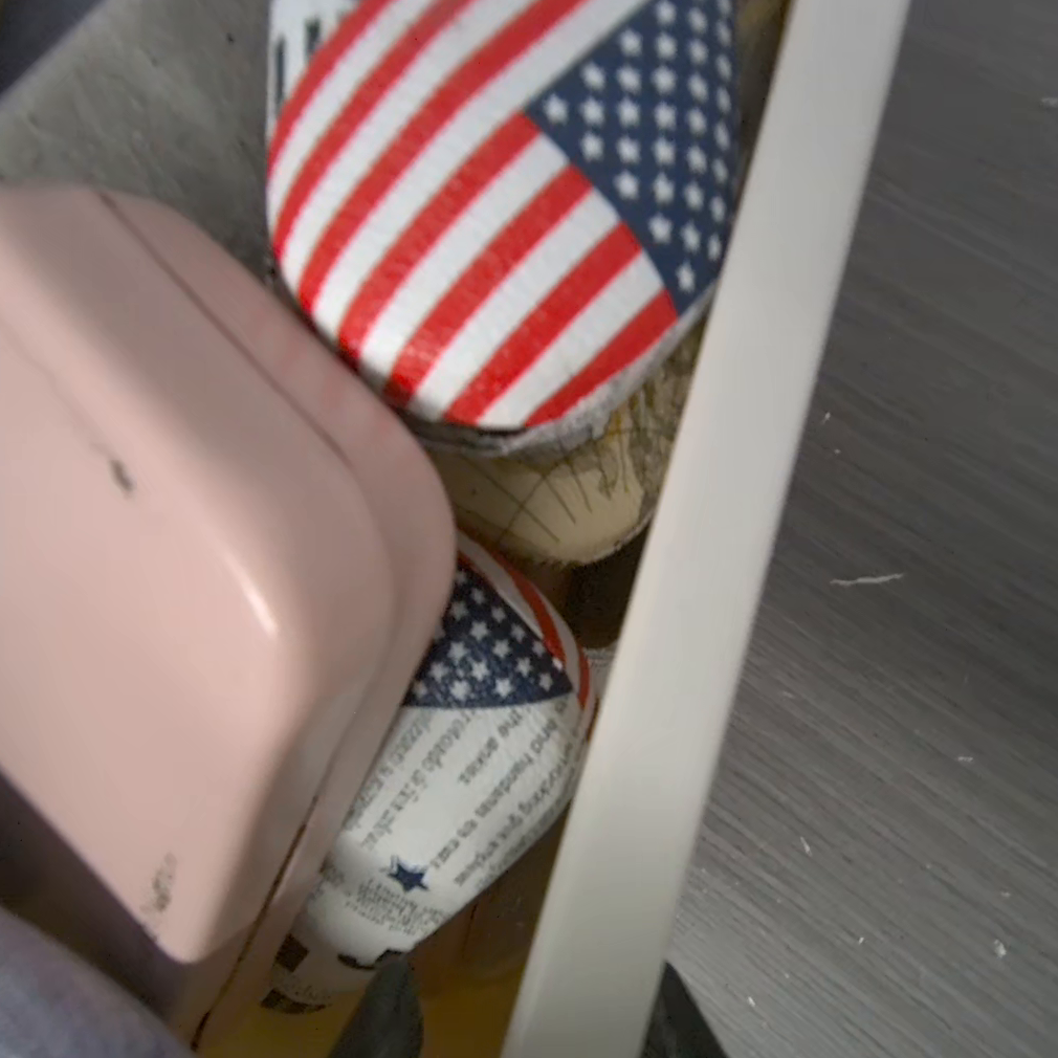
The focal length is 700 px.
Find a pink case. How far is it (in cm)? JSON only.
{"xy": [180, 622], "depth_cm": 7.0}
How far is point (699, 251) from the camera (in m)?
0.080
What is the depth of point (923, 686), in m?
0.232
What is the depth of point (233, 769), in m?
0.075
